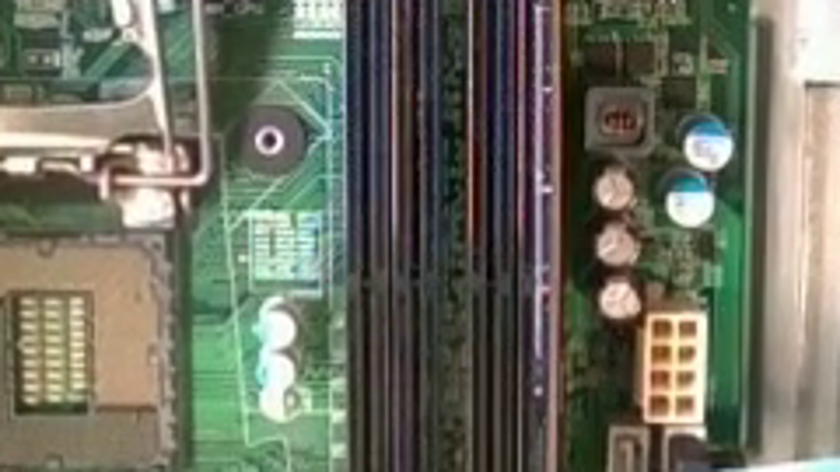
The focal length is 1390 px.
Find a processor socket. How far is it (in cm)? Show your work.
Location: (50, 340)
Edges: (56, 242), (56, 470)
Apparent size = 470 − 242 = 228 px
True size ≈ 3.9 cm
Distance = focal length × true size ÷ apparent size = 1390 × 3.9 ÷ 228 = 23.8 cm
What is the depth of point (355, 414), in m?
0.231
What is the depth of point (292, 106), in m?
0.232
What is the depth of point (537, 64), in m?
0.214
